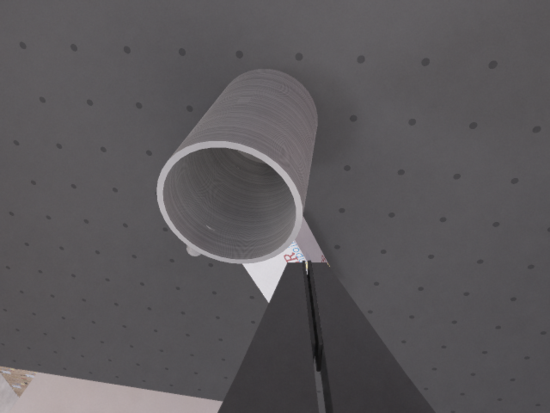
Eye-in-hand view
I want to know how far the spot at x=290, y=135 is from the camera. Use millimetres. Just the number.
188
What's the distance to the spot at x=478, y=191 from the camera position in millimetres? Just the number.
271
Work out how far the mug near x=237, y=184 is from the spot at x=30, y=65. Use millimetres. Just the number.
171
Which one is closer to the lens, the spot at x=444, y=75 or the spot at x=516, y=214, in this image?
spot at x=444, y=75
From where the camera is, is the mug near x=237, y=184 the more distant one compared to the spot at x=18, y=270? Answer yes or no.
No.
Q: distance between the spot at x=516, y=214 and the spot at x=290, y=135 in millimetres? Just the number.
194
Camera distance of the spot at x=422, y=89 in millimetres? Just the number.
237
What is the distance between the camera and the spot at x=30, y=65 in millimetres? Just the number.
269
